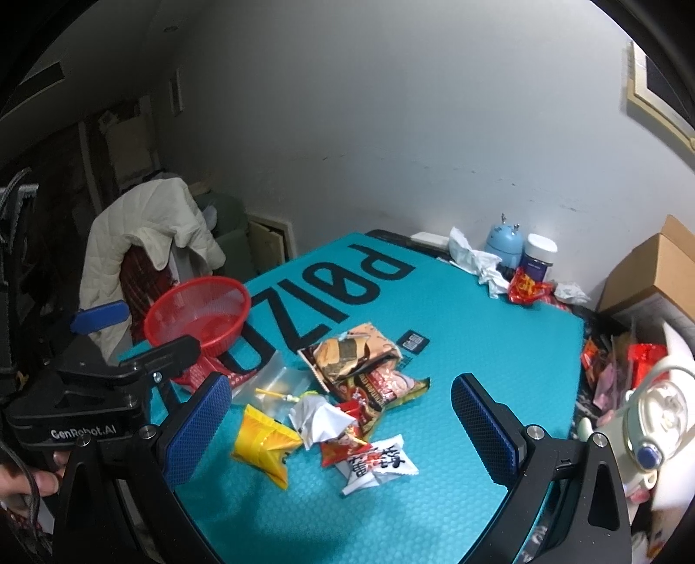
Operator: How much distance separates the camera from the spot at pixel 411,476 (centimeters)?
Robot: Around 21.6 centimeters
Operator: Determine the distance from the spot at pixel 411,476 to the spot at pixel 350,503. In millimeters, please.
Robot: Around 65 millimeters
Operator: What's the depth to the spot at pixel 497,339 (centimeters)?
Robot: Around 35.1 centimeters
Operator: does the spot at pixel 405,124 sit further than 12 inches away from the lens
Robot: Yes
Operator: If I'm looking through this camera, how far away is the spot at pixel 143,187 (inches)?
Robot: Around 25.7 inches
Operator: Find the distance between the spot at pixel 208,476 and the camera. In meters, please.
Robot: Around 0.215 meters
